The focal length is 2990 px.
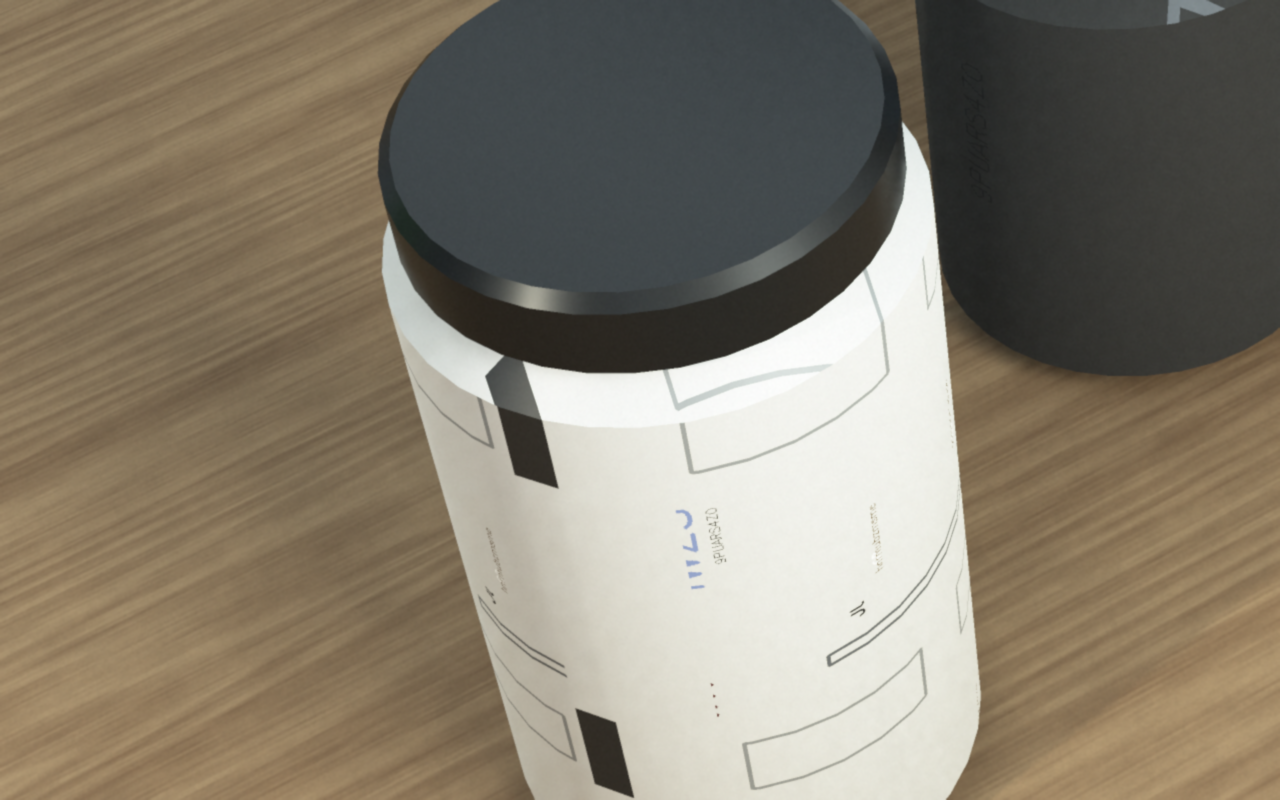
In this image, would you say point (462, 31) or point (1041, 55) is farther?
point (1041, 55)

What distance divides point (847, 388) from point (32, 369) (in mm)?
238

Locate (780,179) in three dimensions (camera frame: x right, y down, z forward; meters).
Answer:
(0.018, -0.029, 0.390)

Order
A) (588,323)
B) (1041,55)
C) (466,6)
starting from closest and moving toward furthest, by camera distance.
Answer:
(588,323)
(1041,55)
(466,6)

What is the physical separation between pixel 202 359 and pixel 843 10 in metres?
0.209

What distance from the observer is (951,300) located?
0.564 meters

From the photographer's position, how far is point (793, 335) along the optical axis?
1.289 feet

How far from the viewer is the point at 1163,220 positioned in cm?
50.8

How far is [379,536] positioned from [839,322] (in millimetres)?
169

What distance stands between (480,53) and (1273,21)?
0.143 meters

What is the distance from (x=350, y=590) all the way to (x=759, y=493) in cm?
15.0

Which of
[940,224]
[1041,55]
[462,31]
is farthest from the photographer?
[940,224]

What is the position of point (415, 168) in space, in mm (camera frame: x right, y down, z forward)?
(-30, -31, 402)

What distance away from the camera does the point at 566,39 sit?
416mm

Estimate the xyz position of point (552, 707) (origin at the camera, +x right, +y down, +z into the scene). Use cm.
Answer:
(-1.3, 4.6, 45.1)

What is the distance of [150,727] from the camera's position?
0.521m

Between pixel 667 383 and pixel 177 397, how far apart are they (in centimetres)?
20.6

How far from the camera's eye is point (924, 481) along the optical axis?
0.429 metres

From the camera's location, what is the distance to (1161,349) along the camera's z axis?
531 mm

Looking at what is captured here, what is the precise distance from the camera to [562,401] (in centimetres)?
39.4

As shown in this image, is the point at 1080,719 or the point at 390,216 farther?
the point at 1080,719

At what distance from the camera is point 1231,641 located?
1.642 ft
